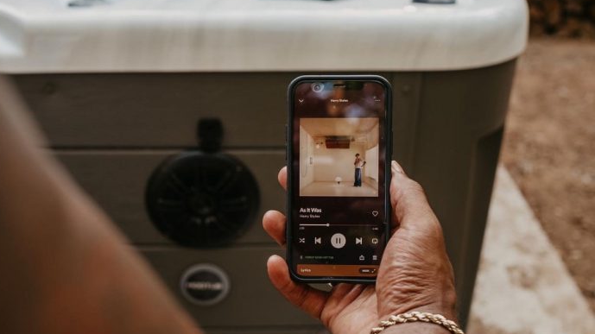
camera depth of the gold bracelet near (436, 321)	0.93 m.
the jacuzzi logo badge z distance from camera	1.67 m.
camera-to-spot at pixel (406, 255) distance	0.96 m.
